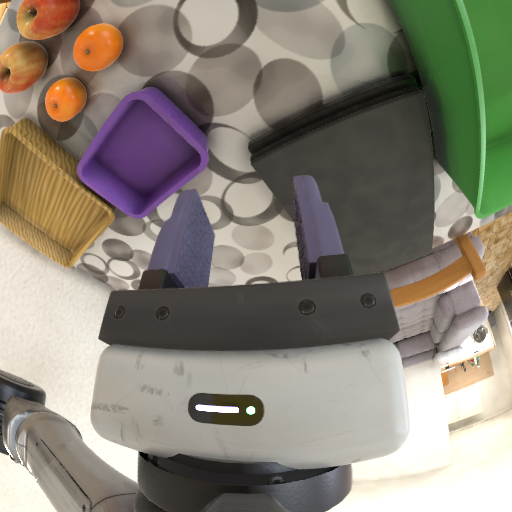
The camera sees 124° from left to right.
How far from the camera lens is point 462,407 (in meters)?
3.00

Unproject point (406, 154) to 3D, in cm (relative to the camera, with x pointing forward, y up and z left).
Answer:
(25.4, 13.7, -20.2)

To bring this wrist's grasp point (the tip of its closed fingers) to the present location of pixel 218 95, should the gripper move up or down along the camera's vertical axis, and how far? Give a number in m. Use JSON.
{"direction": "up", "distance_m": 0.175}

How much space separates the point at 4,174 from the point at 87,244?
0.26m

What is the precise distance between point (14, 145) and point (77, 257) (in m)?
0.29

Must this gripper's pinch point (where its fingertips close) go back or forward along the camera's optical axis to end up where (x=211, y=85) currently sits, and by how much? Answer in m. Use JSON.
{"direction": "forward", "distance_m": 0.108}

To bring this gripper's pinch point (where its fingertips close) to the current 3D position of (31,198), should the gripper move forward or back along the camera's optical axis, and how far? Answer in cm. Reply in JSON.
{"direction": "forward", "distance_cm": 21.3}

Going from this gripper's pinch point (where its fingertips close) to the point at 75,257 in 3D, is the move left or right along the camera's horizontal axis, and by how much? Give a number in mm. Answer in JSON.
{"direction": "left", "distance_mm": 415}

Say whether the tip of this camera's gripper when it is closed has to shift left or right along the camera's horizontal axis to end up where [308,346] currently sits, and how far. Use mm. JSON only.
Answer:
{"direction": "right", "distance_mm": 17}

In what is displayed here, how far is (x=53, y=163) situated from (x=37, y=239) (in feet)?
0.99

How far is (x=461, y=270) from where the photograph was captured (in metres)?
0.48

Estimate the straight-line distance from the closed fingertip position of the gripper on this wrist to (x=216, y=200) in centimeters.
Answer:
27.9

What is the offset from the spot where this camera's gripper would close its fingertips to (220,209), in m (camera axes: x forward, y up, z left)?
(0.280, 0.055, 0.059)

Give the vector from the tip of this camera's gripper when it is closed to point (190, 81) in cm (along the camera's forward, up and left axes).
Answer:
(10.1, 18.9, 7.7)

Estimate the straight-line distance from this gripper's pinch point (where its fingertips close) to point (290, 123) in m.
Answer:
0.20

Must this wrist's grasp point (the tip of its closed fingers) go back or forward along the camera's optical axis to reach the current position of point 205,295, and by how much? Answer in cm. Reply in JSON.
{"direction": "back", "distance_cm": 5.9}

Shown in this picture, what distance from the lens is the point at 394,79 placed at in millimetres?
202

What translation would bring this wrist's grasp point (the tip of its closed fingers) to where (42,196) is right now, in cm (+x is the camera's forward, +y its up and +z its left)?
(21.4, 9.8, 44.4)

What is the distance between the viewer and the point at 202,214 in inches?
4.89

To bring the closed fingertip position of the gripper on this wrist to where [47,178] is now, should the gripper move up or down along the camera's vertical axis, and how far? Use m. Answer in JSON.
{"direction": "up", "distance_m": 0.122}
